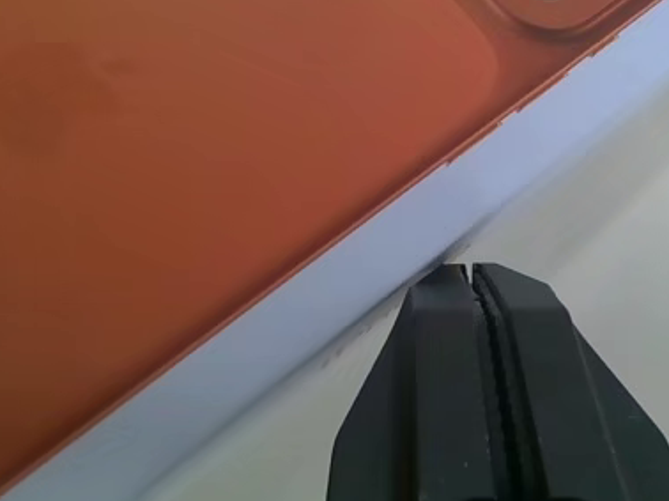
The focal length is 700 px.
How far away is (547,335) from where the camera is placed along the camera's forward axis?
72 millimetres

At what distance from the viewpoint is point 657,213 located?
0.148 m

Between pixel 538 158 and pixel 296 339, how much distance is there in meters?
0.043

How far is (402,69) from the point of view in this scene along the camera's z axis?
10.3 cm

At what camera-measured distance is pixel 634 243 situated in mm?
146

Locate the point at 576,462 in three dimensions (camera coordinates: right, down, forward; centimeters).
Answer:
(2.1, 1.8, 5.9)

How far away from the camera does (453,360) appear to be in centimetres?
6.9

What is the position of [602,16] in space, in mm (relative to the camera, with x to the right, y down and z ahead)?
(42, -37, 105)

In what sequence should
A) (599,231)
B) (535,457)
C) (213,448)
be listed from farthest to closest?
(599,231) → (213,448) → (535,457)

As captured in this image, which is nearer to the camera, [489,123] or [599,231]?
[489,123]

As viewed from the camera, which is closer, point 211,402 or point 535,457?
point 535,457

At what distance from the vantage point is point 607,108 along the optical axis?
0.337 feet

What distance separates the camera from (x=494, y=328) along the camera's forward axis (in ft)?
0.246

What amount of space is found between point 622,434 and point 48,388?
2.56 inches

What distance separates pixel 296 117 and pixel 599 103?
0.150ft

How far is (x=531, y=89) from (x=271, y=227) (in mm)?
44

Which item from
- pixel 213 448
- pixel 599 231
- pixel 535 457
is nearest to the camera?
pixel 535 457

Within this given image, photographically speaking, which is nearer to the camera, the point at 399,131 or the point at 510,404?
the point at 510,404

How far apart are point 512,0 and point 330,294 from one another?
0.055 metres

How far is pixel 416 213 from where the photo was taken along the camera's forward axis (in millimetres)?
94

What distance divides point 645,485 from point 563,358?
0.048 ft

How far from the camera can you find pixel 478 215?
9.5cm

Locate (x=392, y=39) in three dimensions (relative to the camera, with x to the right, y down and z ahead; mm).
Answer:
(9, -32, 104)
